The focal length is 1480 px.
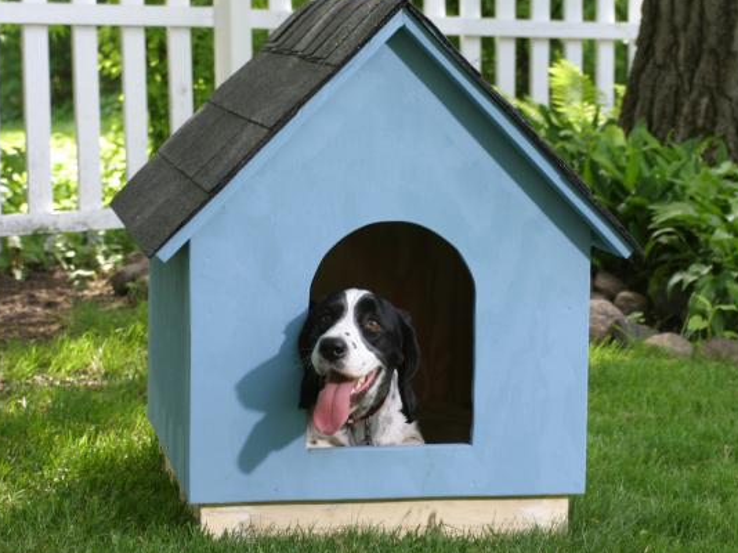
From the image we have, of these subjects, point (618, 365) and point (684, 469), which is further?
point (618, 365)

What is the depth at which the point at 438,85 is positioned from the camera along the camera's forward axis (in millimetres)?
3868

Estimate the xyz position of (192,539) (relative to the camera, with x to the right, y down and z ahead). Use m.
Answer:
(-0.46, 0.68, 3.84)

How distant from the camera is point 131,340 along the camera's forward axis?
6.41 m

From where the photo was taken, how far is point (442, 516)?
408 cm

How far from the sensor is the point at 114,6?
26.9 ft

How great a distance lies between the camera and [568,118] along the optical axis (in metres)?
8.56

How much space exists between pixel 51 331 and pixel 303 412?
3.10 m

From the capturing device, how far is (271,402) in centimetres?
389

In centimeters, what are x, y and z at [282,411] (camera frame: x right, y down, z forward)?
(-23, 35, 390)

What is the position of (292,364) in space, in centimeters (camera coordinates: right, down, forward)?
(-20, 23, 391)

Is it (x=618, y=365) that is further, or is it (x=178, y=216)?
(x=618, y=365)

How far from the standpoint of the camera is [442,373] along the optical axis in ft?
16.9

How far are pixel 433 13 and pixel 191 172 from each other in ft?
18.1

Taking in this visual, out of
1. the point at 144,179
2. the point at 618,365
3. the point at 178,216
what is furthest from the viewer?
the point at 618,365

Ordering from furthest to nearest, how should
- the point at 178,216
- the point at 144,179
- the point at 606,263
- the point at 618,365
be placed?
1. the point at 606,263
2. the point at 618,365
3. the point at 144,179
4. the point at 178,216

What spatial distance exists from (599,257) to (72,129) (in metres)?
10.7

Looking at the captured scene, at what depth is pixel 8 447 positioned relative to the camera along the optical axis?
4.82 m

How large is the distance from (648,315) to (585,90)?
2.05 m

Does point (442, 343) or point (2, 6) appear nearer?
point (442, 343)

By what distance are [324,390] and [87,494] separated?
895 mm

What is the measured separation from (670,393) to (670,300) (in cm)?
132

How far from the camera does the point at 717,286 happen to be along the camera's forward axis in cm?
677
